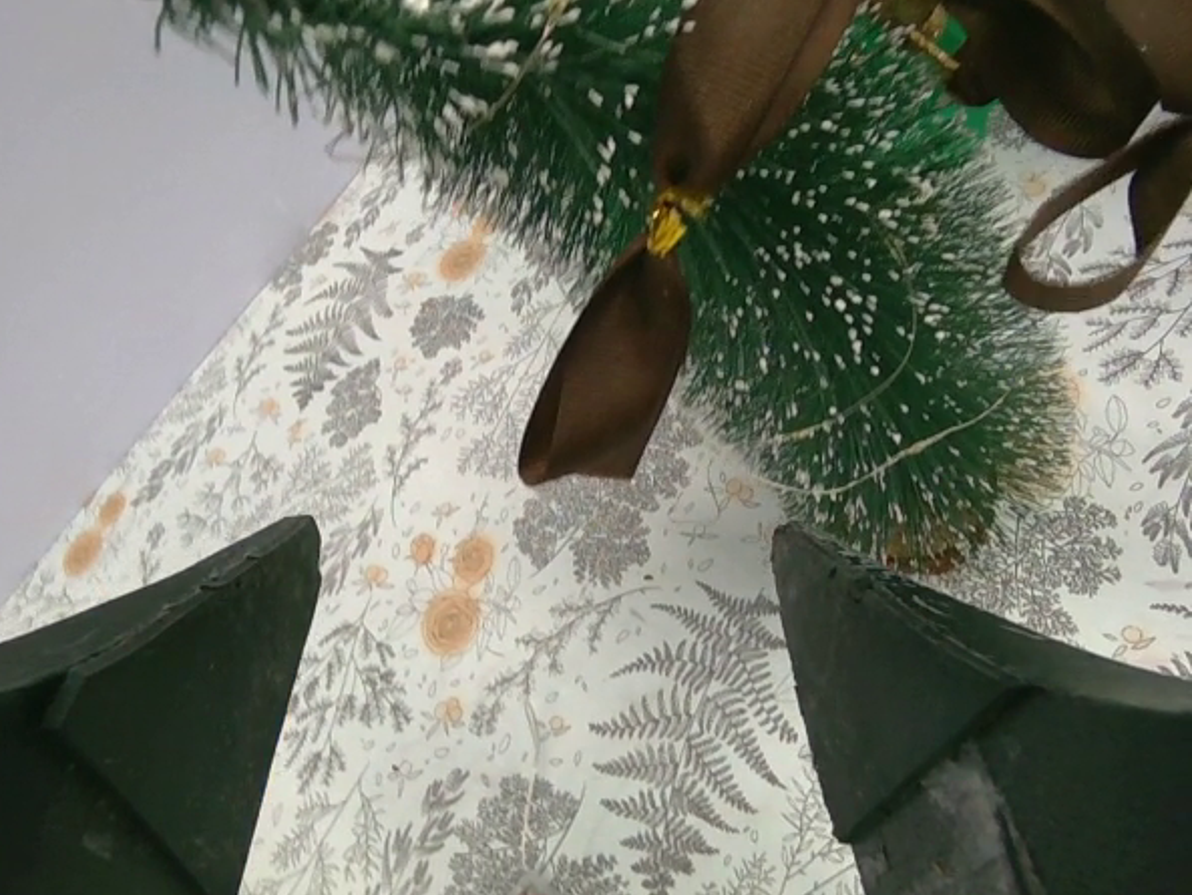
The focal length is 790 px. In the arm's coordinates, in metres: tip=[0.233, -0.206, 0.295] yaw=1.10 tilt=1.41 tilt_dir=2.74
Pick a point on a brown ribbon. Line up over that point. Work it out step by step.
Brown ribbon: at (1078, 43)
Where the gripper would land: (766, 751)
Offset right in the picture ≈ 0.103 m
Offset up in the picture ≈ 0.059 m
Picture right, in the arm's axes = (cos(yaw), sin(yaw)) = (cos(1.10), sin(1.10)) = (0.454, 0.891)
Picture up, in the arm's axes = (-sin(yaw), cos(yaw)) = (-0.891, 0.454)
Move = offset right × picture right + offset up × picture up = 0.103 × (0.454, 0.891) + 0.059 × (-0.891, 0.454) = (-0.006, 0.119) m
Target = tip + move = (0.233, -0.206) + (-0.006, 0.119) = (0.227, -0.087) m
Length of the move = √((-0.006)² + 0.119²) = 0.119 m
Already lined up (within 0.02 m)? 0.119 ≥ 0.02, so no
